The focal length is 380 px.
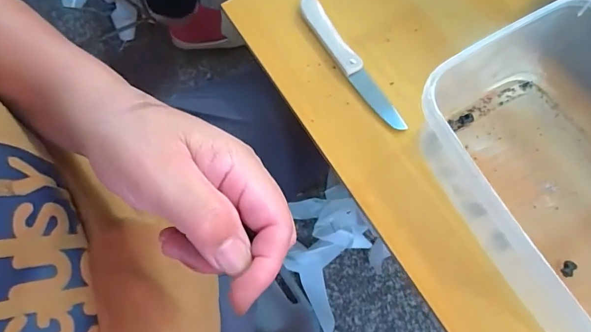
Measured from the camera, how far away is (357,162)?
338 mm

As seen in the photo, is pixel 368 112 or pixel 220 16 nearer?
pixel 368 112

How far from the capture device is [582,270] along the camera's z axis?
0.29 m

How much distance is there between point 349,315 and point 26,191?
0.67 m

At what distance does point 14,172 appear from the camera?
0.628 ft

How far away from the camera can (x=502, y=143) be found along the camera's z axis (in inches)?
12.87

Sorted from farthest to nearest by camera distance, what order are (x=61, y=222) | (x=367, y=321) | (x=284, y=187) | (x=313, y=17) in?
(x=284, y=187)
(x=367, y=321)
(x=313, y=17)
(x=61, y=222)

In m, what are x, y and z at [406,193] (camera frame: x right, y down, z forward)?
(0.095, 0.023, 0.323)

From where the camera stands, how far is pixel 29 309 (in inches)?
7.45

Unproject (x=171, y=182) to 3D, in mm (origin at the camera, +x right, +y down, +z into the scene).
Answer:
(-51, 7, 163)

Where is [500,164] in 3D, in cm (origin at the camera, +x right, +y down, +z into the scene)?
(17.7, -0.2, 32.3)

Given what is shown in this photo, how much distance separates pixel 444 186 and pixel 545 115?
112mm

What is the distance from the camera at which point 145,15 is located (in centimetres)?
95.4

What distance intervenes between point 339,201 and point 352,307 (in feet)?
0.69

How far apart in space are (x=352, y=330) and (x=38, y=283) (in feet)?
2.14

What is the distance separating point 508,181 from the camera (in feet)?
1.04

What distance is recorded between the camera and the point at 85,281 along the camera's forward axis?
0.21 metres

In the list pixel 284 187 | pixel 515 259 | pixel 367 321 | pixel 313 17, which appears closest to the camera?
pixel 515 259

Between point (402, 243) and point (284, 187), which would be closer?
point (402, 243)

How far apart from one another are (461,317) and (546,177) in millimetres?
136

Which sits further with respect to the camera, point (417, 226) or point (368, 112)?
point (368, 112)

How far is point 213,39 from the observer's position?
3.081 ft

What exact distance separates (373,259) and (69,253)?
2.196ft
